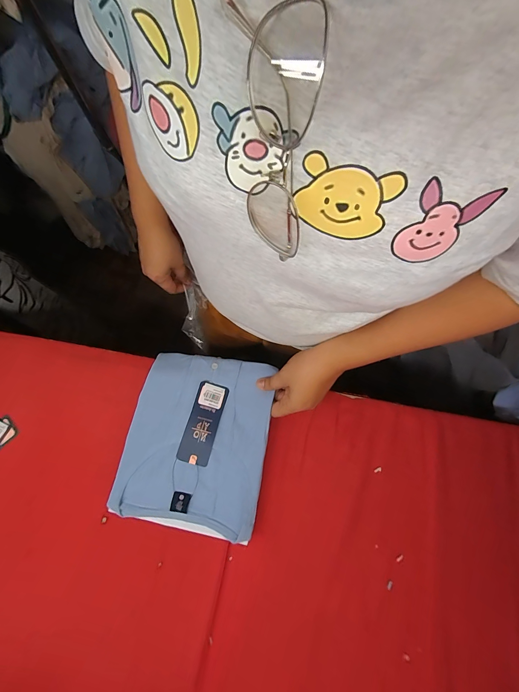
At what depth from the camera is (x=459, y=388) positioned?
2.637 feet

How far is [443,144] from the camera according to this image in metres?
0.147

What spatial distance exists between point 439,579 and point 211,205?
539 millimetres

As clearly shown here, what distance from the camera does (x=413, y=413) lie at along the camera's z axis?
1.582 ft

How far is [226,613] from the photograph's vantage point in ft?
1.311

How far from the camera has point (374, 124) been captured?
0.153m

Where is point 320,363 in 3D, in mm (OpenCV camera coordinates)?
(83, 24, 403)

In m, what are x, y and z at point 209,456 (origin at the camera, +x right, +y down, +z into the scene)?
(-0.074, 0.164, 0.443)

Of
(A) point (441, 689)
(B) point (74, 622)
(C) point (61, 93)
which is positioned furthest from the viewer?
(C) point (61, 93)

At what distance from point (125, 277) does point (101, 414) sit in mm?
1199

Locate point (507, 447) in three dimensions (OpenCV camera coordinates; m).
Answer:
(0.387, 0.159, 0.466)

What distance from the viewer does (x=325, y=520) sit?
0.435 m

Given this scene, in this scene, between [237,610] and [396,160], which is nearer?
[396,160]

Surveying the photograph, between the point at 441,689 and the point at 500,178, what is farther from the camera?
the point at 441,689

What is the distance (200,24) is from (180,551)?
545mm

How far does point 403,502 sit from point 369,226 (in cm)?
42.6

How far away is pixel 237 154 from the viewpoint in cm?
18.6

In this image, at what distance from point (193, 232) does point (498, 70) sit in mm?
222

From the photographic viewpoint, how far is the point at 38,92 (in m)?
0.877

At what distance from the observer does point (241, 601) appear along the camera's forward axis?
0.404 meters

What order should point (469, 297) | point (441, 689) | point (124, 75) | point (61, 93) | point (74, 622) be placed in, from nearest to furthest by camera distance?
point (124, 75)
point (469, 297)
point (441, 689)
point (74, 622)
point (61, 93)

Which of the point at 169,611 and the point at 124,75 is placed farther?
the point at 169,611

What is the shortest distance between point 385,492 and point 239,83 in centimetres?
50.3
